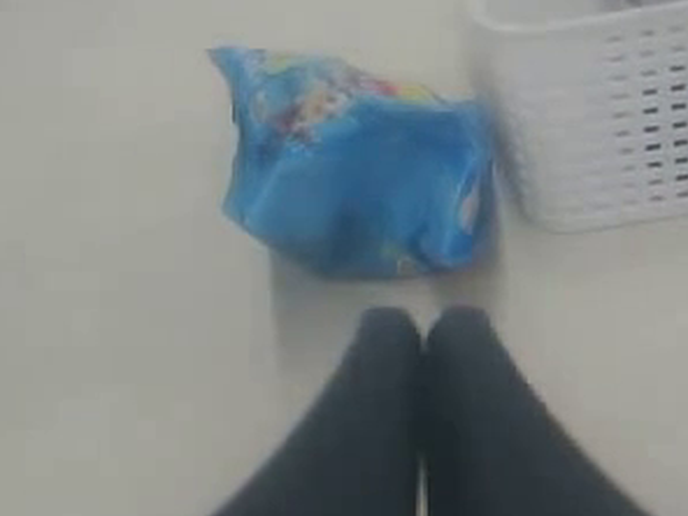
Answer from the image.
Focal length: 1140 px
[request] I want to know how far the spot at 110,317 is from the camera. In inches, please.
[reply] about 17.3 inches
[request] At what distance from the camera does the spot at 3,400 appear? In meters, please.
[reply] about 0.416 meters
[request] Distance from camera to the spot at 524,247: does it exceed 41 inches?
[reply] no
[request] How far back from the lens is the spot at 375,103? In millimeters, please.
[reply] about 364 millimeters
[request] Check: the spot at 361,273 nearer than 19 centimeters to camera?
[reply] no
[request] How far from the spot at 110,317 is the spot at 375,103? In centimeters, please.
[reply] about 14.1 centimeters
